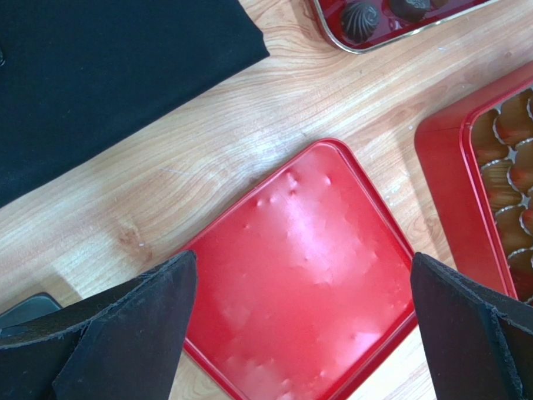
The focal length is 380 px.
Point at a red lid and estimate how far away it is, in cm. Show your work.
Position in the image: (295, 336)
Edge pixels: (205, 372), (394, 218)
Apparent size = √((394 − 205)² + (372 − 218)²) = 244 px
True size ≈ 19.2 cm
Depth = focal length × true size / apparent size = 380 × 19.2 / 244 = 29.9 cm
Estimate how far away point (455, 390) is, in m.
0.104
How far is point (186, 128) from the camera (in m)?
0.258
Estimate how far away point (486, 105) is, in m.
0.282
